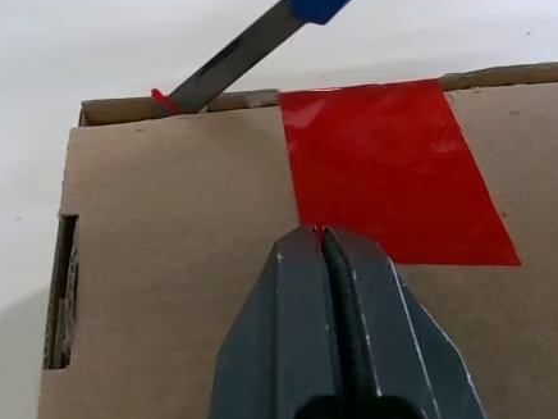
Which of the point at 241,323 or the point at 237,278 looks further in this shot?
the point at 237,278

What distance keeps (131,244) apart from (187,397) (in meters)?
0.04

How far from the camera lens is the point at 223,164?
4.76 inches

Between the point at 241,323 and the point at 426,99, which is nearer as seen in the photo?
the point at 241,323

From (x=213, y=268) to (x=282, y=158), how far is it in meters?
0.03

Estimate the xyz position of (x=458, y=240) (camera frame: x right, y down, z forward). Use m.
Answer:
(0.039, 0.007, 0.110)

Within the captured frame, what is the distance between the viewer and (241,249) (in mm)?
106

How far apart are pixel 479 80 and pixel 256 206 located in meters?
0.08

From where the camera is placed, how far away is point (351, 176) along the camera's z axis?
12.1 cm

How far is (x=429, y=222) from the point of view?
0.370ft

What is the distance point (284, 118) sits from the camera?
0.13 m

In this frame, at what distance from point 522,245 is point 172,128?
87 mm

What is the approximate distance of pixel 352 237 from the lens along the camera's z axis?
0.09m

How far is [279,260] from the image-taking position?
0.250ft

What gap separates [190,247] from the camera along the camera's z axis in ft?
0.35

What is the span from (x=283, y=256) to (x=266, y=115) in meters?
0.06

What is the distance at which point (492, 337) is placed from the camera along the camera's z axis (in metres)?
0.10

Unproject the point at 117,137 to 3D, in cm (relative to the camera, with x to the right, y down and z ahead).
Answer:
(-4.1, -1.8, 12.7)

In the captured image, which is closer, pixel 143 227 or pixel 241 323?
pixel 241 323

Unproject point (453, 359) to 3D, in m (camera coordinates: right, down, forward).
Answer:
(0.022, 0.019, 0.063)

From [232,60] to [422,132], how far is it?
0.05 metres
